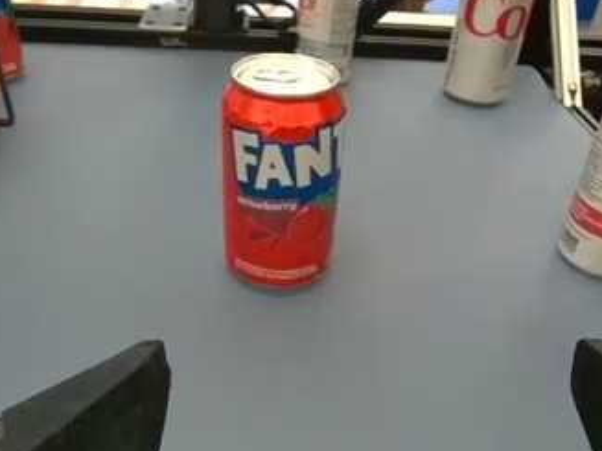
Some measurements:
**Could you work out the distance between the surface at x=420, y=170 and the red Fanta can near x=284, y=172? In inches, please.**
9.3 inches

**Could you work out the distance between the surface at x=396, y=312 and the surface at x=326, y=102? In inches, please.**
5.5 inches

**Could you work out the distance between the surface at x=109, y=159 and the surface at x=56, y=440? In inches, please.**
18.0 inches

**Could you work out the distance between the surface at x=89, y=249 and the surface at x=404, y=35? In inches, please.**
21.0 inches

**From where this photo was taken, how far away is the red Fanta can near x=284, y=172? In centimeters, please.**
32.2 centimeters

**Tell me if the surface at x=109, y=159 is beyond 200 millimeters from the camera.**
Yes

